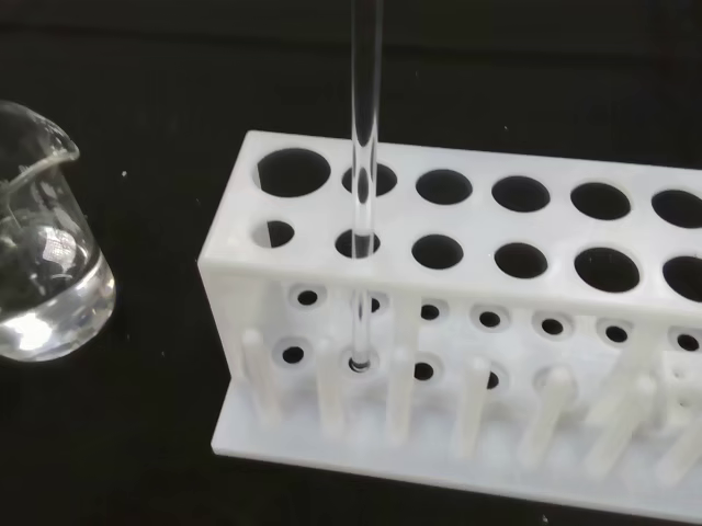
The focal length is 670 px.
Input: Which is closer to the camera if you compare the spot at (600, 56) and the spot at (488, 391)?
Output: The spot at (488, 391) is the nearer one.
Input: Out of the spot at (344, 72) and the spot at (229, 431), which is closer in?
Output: The spot at (229, 431) is in front.
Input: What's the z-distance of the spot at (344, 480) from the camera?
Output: That's 272 mm.
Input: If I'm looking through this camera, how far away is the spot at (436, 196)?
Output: Around 259 mm.
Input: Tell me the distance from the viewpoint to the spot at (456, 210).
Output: The camera is 244 mm from the spot at (456, 210).
